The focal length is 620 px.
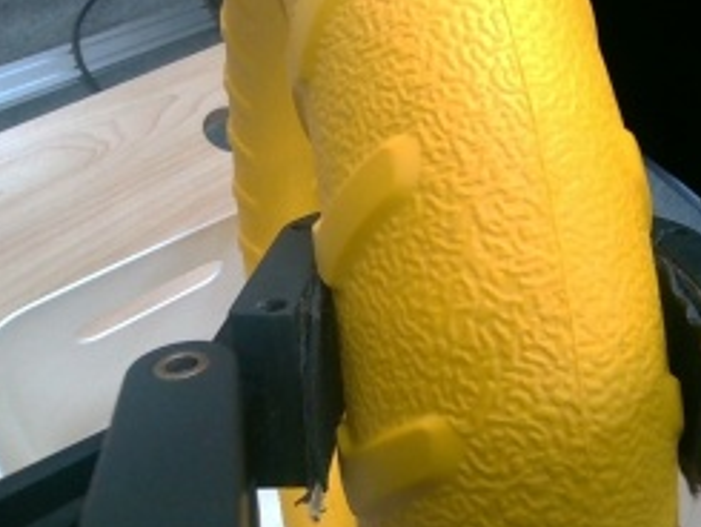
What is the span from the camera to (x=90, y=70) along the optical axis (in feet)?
4.54

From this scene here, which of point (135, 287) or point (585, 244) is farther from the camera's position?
point (135, 287)

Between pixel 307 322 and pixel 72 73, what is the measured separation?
1.43m

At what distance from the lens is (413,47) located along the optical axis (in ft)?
0.26

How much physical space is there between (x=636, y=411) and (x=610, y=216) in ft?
0.08

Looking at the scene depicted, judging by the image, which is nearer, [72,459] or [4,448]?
[72,459]

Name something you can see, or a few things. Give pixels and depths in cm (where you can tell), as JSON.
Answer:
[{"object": "ring", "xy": [484, 282]}, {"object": "bin", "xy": [67, 356], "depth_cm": 33.7}]

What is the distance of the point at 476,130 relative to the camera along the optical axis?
3.00 inches

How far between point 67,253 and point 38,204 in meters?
0.04

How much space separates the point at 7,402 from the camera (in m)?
0.30

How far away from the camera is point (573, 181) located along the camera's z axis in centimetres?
7.5

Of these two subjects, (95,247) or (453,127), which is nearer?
(453,127)

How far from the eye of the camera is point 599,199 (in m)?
0.08

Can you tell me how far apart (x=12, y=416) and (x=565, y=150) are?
1.023ft

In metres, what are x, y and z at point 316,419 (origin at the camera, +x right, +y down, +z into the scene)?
(-0.004, 0.020, 0.081)

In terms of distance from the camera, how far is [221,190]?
0.52 meters

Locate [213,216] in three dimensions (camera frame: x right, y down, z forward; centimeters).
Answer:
(-10.4, -3.7, 50.3)

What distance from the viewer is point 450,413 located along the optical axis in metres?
0.07
